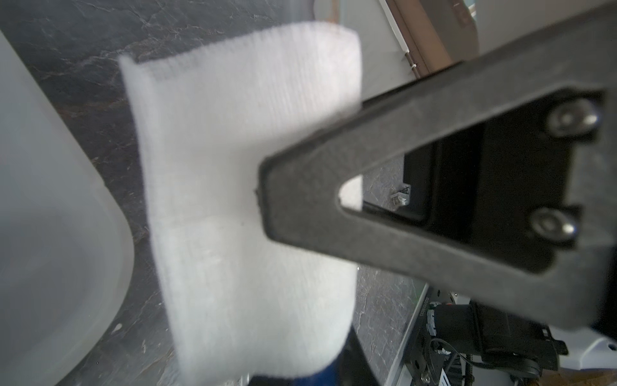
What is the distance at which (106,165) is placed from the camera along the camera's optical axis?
6.48 inches

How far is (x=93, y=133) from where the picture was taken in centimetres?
16.6

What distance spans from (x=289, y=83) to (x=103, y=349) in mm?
189

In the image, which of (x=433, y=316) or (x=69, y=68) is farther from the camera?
(x=433, y=316)

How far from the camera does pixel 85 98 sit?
0.558ft

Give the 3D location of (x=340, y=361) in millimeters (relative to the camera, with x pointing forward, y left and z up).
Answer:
(62, -8, -47)

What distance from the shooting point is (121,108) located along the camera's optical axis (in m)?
0.18

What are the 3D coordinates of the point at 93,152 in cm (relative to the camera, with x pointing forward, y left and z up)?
(16.2, 16.4, 2.5)

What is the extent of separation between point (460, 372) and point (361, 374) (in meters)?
0.46

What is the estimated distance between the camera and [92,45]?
0.18 meters

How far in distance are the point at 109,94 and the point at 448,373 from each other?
1.813 feet

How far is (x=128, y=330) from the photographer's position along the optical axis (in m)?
0.14

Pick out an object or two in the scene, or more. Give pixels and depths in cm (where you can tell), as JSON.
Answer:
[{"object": "grey table", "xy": [83, 50], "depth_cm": 18.0}, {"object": "white cloth", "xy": [233, 200]}, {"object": "white tray", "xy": [50, 217]}, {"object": "blue cap", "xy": [319, 378]}]

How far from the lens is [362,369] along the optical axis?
6.1 centimetres

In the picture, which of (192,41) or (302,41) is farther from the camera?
(192,41)

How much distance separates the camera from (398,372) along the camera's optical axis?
28.3 cm

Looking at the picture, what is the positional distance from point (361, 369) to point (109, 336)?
166mm

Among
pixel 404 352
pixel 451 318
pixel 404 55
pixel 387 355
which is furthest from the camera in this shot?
pixel 404 55
